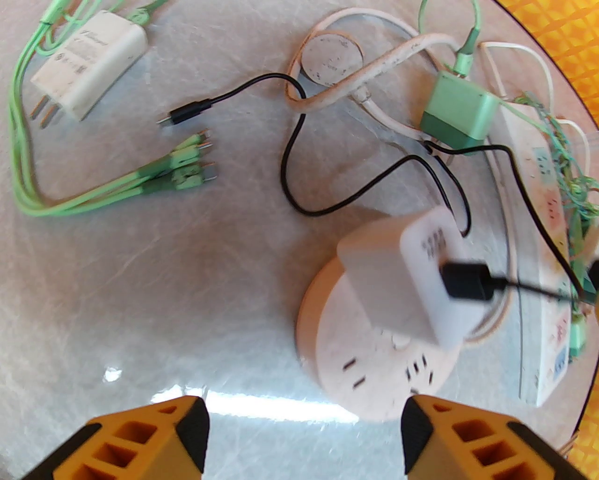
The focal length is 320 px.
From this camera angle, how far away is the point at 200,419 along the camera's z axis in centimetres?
8.1

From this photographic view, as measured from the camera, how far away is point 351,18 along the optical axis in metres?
0.181

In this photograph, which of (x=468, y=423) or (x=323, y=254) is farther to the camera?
(x=323, y=254)

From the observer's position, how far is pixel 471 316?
0.346 ft

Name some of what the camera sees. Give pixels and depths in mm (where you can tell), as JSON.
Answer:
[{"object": "round socket", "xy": [374, 371], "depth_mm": 150}, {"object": "black cable", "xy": [333, 208]}, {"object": "white plug", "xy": [398, 277], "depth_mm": 106}, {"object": "table", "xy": [141, 281], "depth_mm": 141}]

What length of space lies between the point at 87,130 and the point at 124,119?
2.2 cm

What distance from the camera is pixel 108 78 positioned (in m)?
0.122

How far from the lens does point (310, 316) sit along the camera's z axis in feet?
0.497

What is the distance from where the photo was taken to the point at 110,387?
133 millimetres

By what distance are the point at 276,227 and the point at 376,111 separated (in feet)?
0.310

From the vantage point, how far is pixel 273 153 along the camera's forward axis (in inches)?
6.41

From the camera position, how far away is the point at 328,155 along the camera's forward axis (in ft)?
0.566

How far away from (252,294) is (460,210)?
15.9 cm

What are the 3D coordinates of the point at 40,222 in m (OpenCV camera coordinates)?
(-0.136, -0.015, 0.122)

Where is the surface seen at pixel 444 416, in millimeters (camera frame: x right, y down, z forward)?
(41, 46, 69)

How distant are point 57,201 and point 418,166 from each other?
22.0cm

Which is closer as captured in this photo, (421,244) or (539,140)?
(421,244)

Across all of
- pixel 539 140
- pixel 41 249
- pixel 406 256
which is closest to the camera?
pixel 406 256
